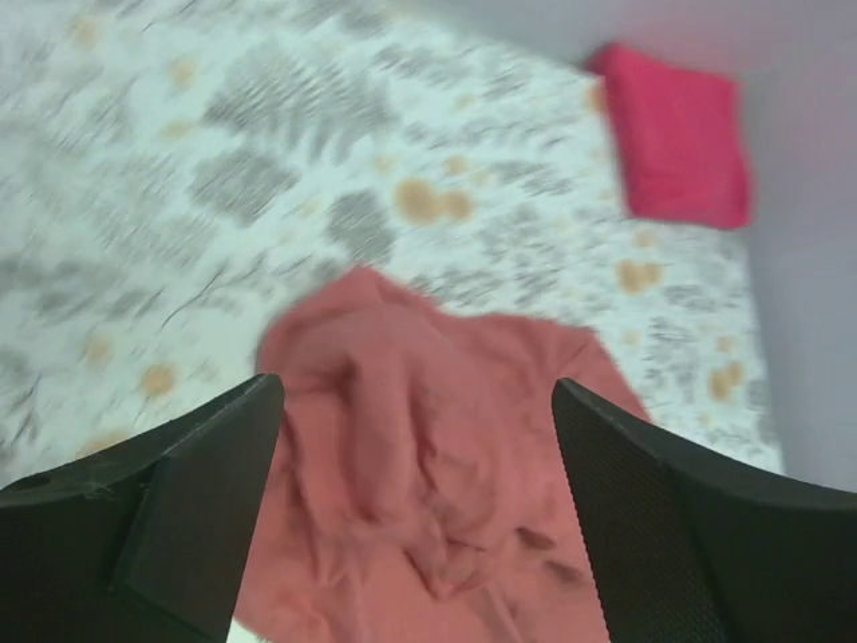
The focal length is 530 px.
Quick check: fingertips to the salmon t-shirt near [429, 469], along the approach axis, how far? 7.4 cm
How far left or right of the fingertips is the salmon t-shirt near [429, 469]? right by 0.9 cm
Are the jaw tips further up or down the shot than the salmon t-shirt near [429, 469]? up
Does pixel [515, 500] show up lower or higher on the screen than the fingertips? lower
